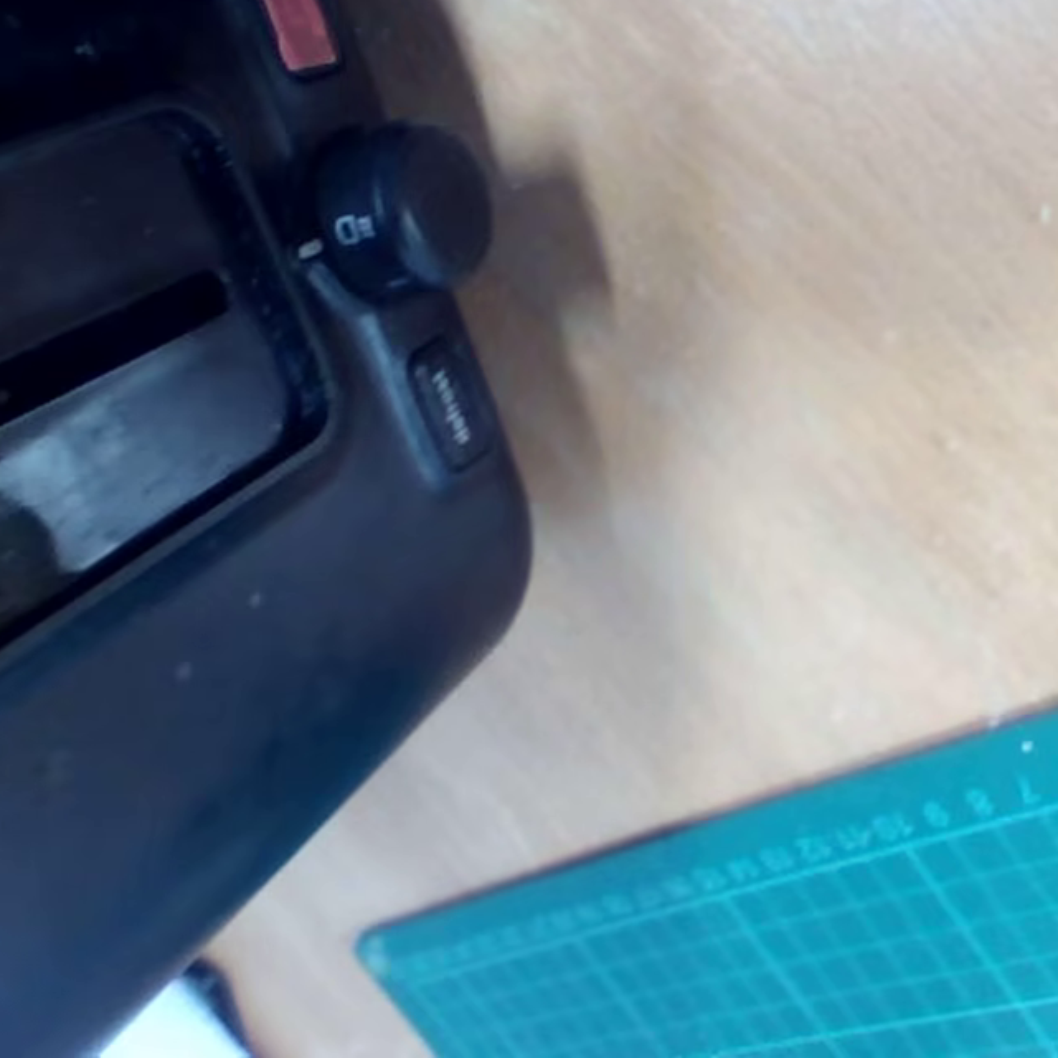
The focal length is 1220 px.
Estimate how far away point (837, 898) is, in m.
0.35
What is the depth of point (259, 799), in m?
0.21
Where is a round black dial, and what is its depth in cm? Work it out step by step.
Location: (398, 208)
Opposite edges: (375, 128), (422, 295)
Apparent span = √((422 - 375)² + (295 - 128)²) = 173 px
Real span ≈ 3.2 cm
Distance from the camera = focal length · real span / apparent span = 1220 · 3.2 / 173 = 22.6 cm
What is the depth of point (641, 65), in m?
0.26
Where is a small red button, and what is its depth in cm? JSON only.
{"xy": [289, 4], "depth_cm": 22.7}
